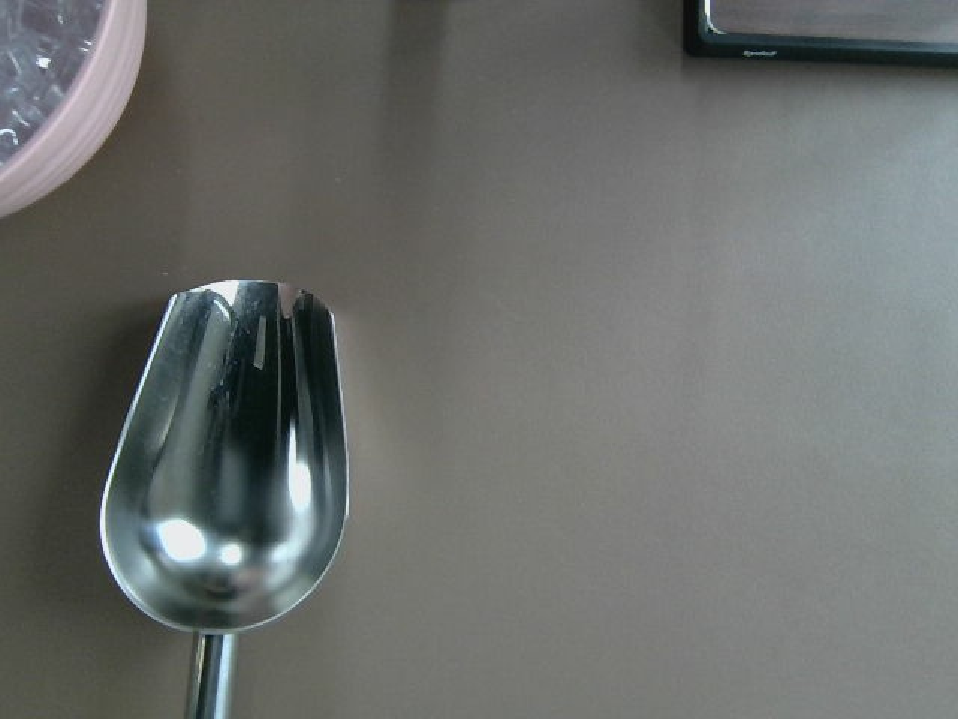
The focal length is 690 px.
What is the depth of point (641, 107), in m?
0.332
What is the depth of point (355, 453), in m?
0.324
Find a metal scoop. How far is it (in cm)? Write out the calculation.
Pixel: (223, 466)
Endpoints: (187, 630), (290, 287)
Apparent size = sqrt((290 - 187)^2 + (630 - 287)^2) = 358 px
Actual size: about 14.8 cm
Distance = focal length * actual size / apparent size = 690 * 14.8 / 358 = 28.5 cm
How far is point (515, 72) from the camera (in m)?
0.327
